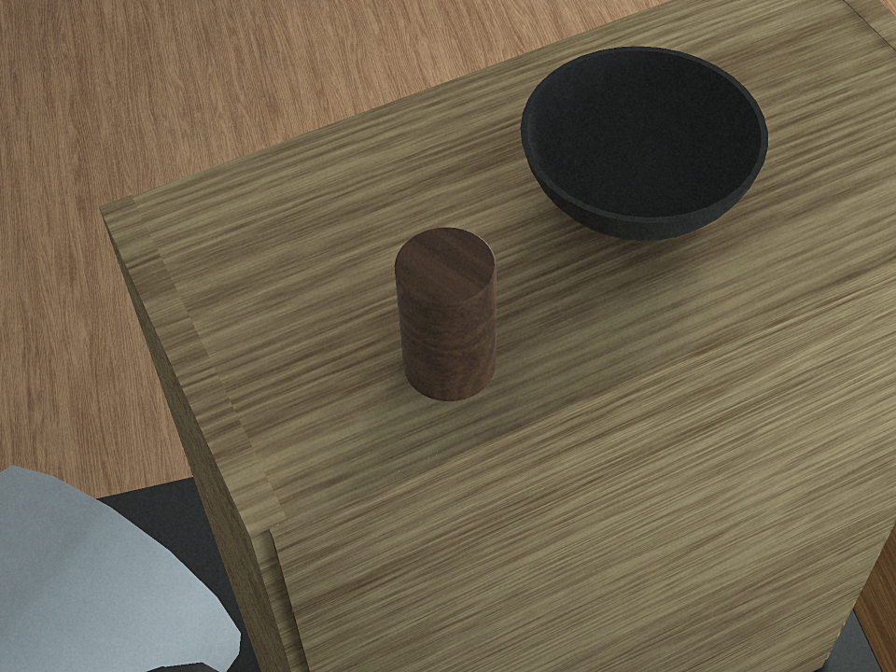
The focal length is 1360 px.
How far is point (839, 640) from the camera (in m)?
1.066
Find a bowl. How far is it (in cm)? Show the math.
Position in the image: (643, 141)
Edges: (522, 143), (767, 143)
Size in pixels = 767 − 522 = 245 px
True size ≈ 10.5 cm
Distance = focal length × true size ÷ size in pixels = 1360 × 10.5 ÷ 245 = 58.3 cm
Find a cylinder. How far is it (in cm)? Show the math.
Position in the image: (447, 313)
Edges: (399, 314), (496, 314)
Size in pixels = 496 − 399 = 97 px
True size ≈ 3.7 cm
Distance = focal length × true size ÷ size in pixels = 1360 × 3.7 ÷ 97 = 51.9 cm
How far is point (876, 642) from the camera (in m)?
1.484
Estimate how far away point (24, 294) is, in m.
2.114
